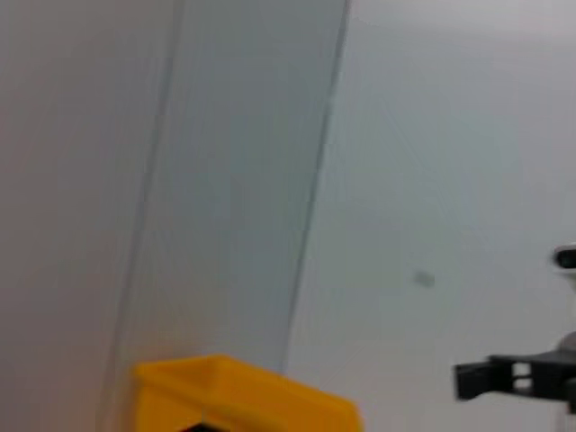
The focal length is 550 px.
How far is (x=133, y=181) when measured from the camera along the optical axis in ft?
1.722

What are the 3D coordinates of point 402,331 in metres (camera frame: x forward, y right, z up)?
(0.805, 0.177, -0.166)

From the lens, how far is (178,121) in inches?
22.63

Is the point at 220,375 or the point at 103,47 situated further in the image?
the point at 220,375

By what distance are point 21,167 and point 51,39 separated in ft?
0.333

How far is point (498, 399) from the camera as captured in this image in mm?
753

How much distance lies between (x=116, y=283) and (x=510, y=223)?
21.18 inches

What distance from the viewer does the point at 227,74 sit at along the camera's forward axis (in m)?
0.646

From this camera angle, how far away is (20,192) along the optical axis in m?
0.416

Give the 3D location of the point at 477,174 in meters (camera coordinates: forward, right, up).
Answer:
(0.790, 0.280, 0.064)

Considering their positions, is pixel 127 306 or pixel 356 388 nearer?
pixel 127 306

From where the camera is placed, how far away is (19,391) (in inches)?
17.33

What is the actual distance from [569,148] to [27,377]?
70.7cm

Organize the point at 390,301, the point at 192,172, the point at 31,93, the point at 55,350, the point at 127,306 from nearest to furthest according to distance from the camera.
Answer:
the point at 31,93, the point at 55,350, the point at 127,306, the point at 192,172, the point at 390,301

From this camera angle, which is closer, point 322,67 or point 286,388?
point 286,388

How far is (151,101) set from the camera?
1.754 ft

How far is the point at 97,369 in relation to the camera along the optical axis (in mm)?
516

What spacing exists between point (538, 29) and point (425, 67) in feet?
0.525

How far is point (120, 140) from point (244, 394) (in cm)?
30.8

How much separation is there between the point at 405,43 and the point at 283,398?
1.854ft

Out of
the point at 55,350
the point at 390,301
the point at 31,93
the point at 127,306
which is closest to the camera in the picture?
the point at 31,93

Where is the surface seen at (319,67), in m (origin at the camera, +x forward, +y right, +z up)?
(0.868, 0.059, 0.238)

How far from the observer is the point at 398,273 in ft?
2.677
